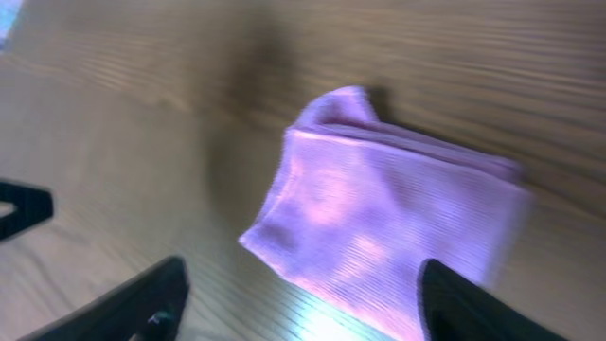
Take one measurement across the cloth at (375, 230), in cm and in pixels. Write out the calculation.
True span: about 13.7 cm
Endpoints: (339, 307), (422, 135)
Span in pixels = sqrt((422 - 339)^2 + (307 - 135)^2) = 191 px
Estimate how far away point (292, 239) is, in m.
0.222
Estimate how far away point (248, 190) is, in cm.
28.8
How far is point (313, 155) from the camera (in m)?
0.215
